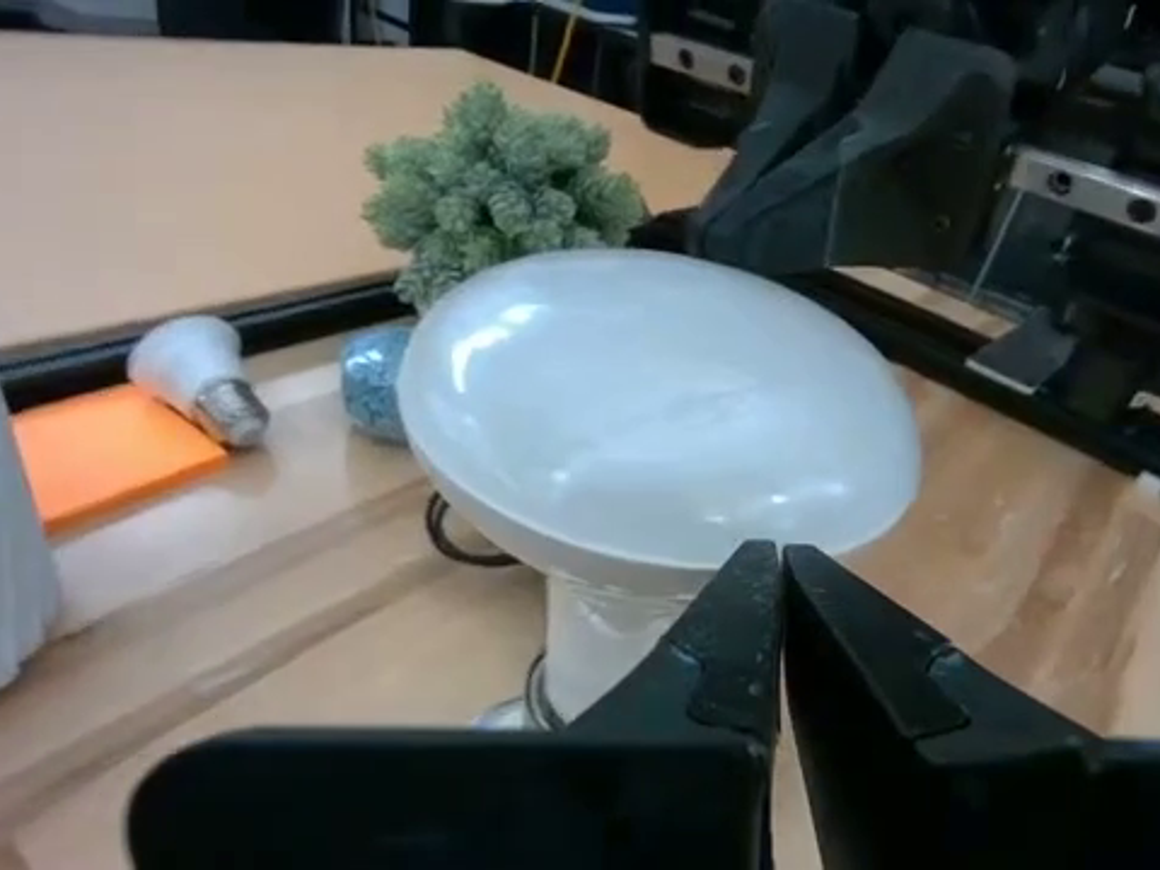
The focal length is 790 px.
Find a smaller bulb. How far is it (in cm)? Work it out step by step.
Pixel: (182, 363)
Endpoints: (148, 331), (268, 413)
Span in the image = sqrt((268 - 148)^2 + (413 - 331)^2) = 145 px
Real span ≈ 6.3 cm
Depth = focal length * real span / span in the image = 790 * 6.3 / 145 = 34.3 cm
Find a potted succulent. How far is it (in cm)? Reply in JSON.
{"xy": [499, 189], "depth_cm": 38.0}
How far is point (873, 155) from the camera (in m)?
0.180
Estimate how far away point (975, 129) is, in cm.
18.4
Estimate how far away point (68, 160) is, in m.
0.605
